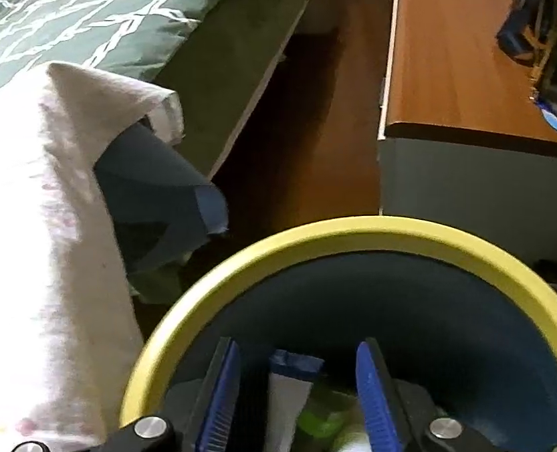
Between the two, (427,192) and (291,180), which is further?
(291,180)

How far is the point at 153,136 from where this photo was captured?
40.0 centimetres

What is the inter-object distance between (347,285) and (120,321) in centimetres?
13.7

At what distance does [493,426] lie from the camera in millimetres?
213

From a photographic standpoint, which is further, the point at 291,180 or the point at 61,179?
the point at 291,180

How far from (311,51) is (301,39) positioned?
0.14 metres

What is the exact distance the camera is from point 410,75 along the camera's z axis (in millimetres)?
517

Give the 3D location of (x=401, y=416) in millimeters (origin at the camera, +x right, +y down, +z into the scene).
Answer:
(27, 41, 80)

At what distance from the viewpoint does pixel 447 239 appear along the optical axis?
202 millimetres

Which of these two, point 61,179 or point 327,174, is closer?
point 61,179

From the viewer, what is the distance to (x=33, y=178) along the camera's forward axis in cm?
21.5

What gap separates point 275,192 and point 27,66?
32.20 inches

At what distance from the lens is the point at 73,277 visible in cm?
18.9

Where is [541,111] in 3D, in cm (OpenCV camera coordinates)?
(32.9, -14.9, 42.8)

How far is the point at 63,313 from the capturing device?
168mm

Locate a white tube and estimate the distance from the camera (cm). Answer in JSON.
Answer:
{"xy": [281, 434], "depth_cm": 25.5}

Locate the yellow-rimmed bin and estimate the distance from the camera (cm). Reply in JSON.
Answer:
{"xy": [368, 240], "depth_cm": 21.6}

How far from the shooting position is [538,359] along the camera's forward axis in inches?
6.87

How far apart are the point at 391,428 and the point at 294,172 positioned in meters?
1.24
